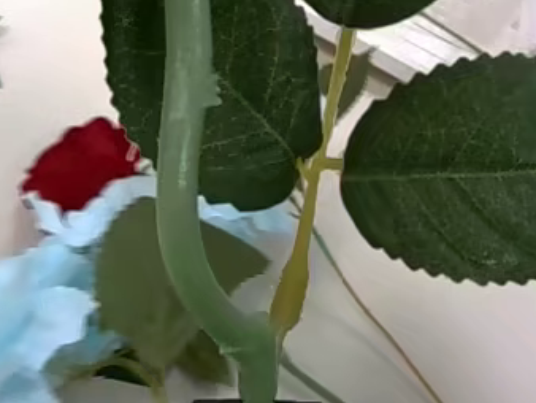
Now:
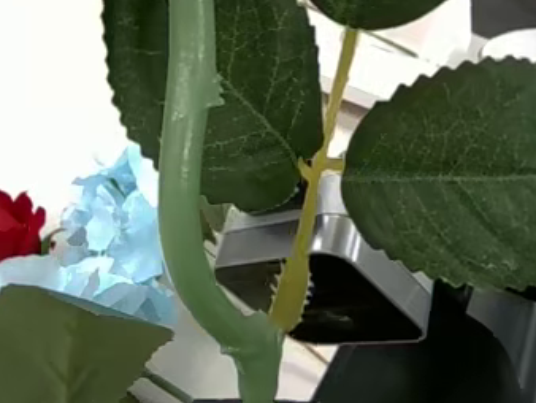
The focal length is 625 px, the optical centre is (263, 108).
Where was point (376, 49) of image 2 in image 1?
[448, 43]
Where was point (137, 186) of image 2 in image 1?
hidden
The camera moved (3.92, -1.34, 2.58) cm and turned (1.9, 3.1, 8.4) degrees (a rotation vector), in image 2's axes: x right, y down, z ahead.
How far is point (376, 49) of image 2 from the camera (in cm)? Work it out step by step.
Same point in image 1: (448, 43)
Lens distortion: small
Corrected for the turn = (448, 43) rotated by (-1.9, -3.1, -8.4) degrees = (402, 41)
Parallax in x = 402 - 376 = 26 px
Pixels from centre = 402 - 263 = 139 px
Depth = (focal length × move right - pixels from centre × move ahead) / parallax = (625 × 3.92 - 139 × 2.58) / 26 = (2450 - 358.62) / 26 = 2091.38 / 26 = 80.4 cm
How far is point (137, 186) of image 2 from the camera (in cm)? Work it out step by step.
Same point in image 1: hidden, so can't triangulate
Estimated depth ≈ 35.9 cm
